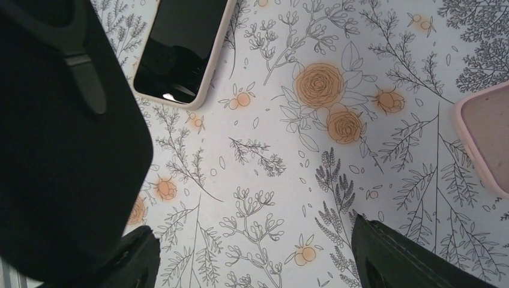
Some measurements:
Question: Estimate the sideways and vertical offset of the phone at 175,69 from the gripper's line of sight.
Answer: Needs 7.9 centimeters to the left and 3.5 centimeters up to point at the phone at 175,69.

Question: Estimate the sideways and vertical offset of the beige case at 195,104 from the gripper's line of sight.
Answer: Needs 5.9 centimeters to the left and 0.7 centimeters up to point at the beige case at 195,104.

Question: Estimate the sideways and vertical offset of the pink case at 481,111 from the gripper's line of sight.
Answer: Needs 15.7 centimeters to the right and 1.6 centimeters up to point at the pink case at 481,111.

